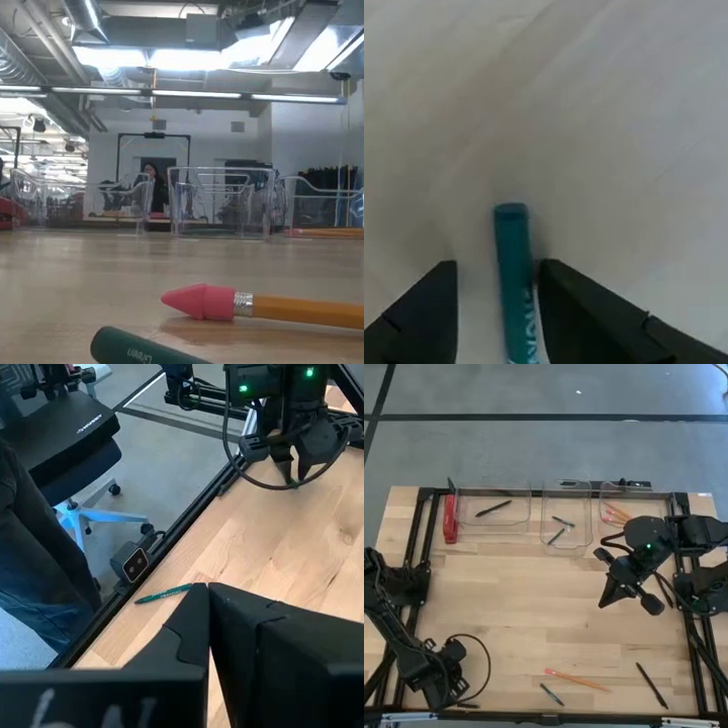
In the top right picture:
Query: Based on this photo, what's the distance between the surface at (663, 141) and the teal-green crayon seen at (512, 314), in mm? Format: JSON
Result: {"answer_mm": 54}
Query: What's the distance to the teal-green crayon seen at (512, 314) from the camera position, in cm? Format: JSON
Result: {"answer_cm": 10.7}
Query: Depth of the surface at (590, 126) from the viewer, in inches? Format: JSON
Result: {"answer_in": 4.1}
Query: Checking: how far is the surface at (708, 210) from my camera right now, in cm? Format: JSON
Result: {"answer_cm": 11.7}
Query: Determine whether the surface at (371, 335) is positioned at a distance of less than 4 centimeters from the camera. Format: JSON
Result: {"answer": false}
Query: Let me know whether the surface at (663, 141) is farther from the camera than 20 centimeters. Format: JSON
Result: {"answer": false}
